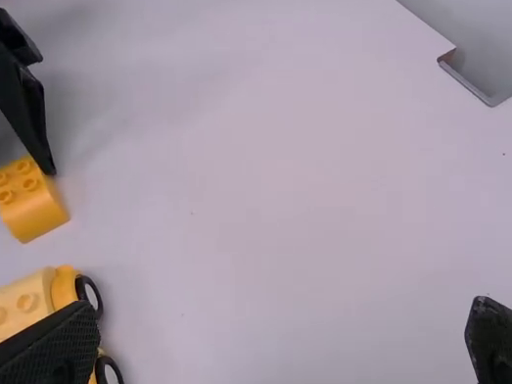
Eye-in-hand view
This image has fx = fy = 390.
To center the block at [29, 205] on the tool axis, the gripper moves 16 centimeters to the left and 5 centimeters down.
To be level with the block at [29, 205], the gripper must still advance 14 centimeters.
